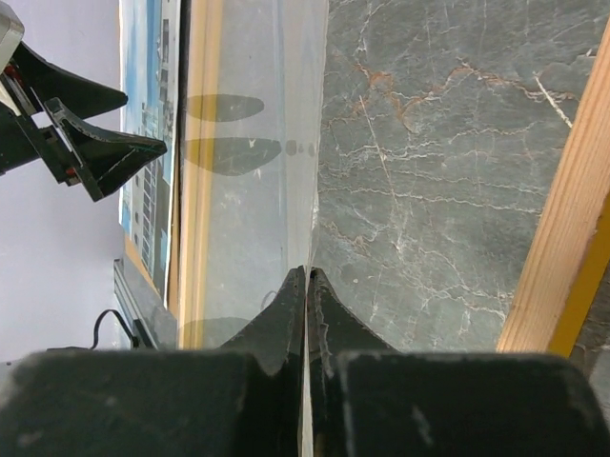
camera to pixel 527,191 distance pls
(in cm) 14.4
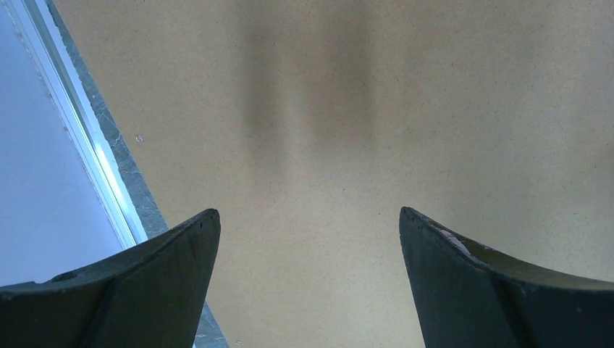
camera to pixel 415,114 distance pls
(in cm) 17.3
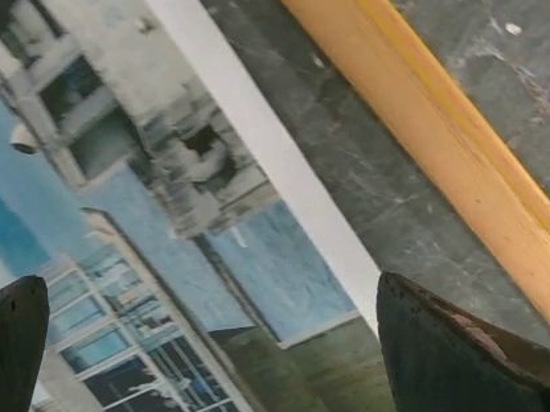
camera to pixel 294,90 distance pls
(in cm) 18.0
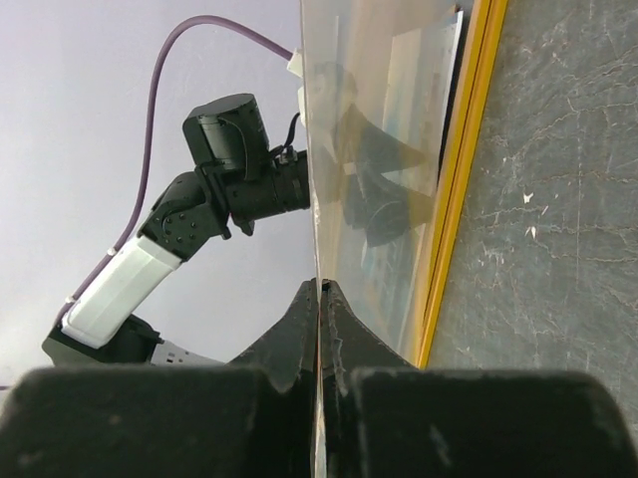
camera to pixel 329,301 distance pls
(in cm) 11.9
